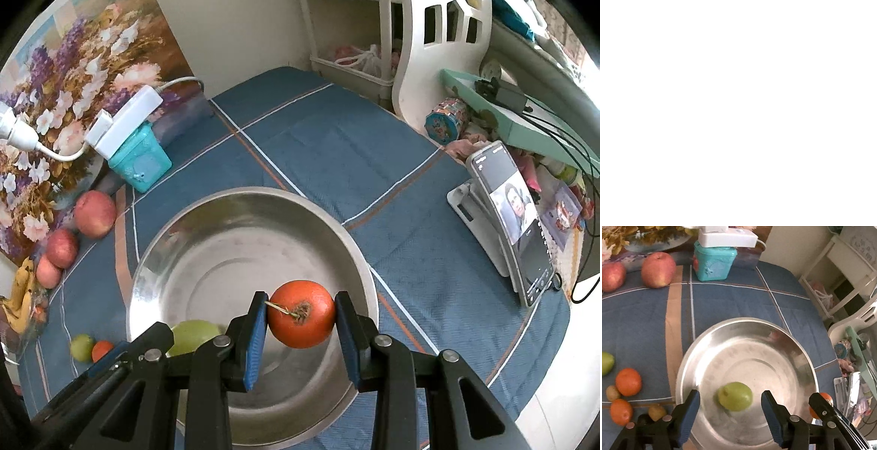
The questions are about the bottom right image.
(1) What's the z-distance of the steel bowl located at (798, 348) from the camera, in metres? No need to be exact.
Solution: 0.23 metres
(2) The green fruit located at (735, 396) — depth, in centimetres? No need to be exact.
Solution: 15 centimetres
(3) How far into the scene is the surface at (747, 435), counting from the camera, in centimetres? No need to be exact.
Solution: 16 centimetres
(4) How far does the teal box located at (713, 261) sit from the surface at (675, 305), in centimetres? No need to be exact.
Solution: 12 centimetres
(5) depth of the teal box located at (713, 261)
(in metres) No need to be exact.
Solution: 0.24 metres
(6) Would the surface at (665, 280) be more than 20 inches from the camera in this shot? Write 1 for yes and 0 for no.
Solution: 0
